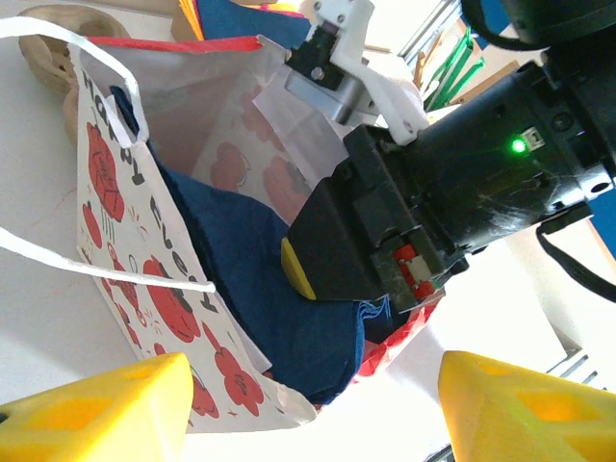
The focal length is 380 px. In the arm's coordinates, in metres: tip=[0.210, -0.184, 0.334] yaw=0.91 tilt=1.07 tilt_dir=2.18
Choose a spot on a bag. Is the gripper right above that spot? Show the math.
Bag: at (133, 233)
Going straight down, the gripper lands at: (144, 435)
Error right in the picture ≈ -0.049 m
Error up in the picture ≈ 0.095 m
Picture right, in the arm's axes = (cos(yaw), sin(yaw)) = (cos(0.91), sin(0.91)) = (0.614, 0.790)
Picture up, in the arm's axes = (-sin(yaw), cos(yaw)) = (-0.790, 0.614)
Move = error right * picture right + error up * picture up = -0.049 * (0.614, 0.790) + 0.095 * (-0.790, 0.614) = (-0.105, 0.020) m
Goal = tip + move = (0.210, -0.184) + (-0.105, 0.020) = (0.105, -0.164) m
Length of the move = sqrt((-0.105)^2 + 0.020^2) = 0.107 m
Lined up (within 0.02 m)? 0.107 >= 0.02, so no
